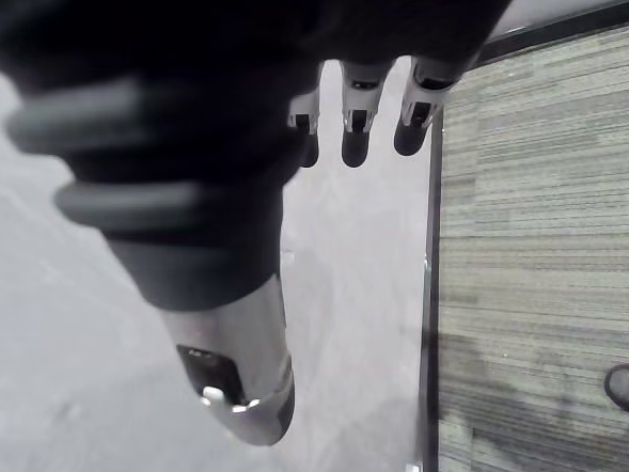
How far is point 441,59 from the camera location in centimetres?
8.5

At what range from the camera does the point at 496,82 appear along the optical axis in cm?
66.9

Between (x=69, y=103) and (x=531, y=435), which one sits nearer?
(x=69, y=103)

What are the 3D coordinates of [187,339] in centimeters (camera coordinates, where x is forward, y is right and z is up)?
(6.5, -2.6, -2.1)

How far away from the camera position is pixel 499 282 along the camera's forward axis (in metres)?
0.555

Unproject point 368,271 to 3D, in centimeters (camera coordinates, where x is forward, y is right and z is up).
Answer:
(38.9, 6.5, -4.3)

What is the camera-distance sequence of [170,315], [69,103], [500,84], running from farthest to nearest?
[500,84]
[170,315]
[69,103]

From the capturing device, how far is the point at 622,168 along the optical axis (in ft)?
1.683

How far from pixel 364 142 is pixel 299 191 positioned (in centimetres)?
11.2

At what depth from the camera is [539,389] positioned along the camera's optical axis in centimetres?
48.2

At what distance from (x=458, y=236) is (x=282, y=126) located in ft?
2.049

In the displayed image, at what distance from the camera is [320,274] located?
0.999ft

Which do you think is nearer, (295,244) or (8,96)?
(8,96)

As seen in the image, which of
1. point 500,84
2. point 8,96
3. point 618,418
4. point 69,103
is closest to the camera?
point 69,103

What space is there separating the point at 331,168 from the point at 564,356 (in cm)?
45.5

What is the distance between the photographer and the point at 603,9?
0.551 metres

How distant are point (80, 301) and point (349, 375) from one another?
275mm

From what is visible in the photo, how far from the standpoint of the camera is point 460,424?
521 mm

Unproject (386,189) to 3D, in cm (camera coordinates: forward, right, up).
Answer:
(44.3, 9.7, 6.4)

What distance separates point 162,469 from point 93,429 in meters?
0.050

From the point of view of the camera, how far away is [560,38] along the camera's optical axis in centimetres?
61.5

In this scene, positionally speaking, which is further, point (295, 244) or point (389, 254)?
point (389, 254)

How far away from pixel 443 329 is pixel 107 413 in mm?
549
